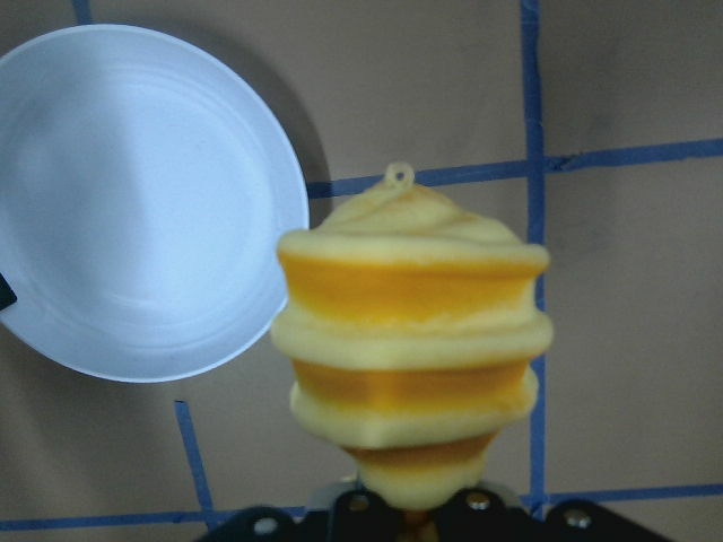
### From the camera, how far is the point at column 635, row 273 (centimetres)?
Roughly 32.5 cm.

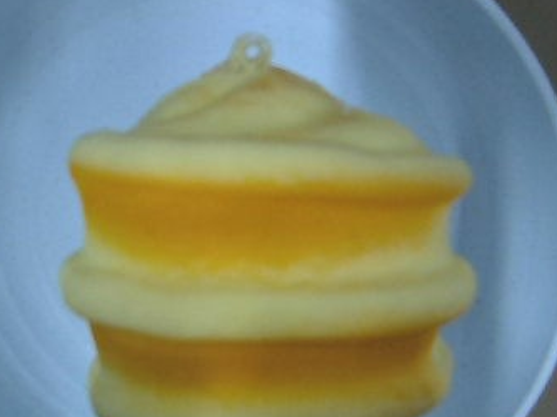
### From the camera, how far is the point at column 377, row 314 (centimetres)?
Roughly 10.5 cm.

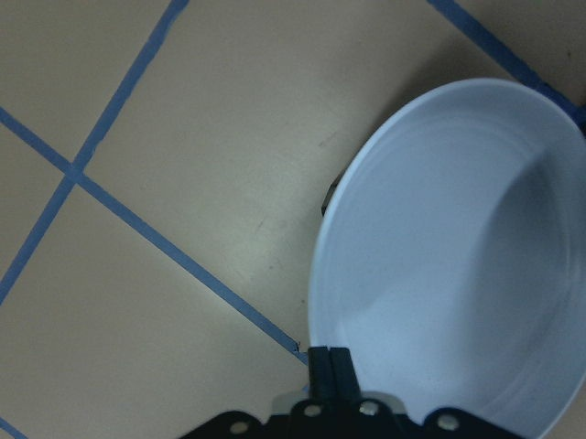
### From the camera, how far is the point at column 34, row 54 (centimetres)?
Roughly 28.1 cm.

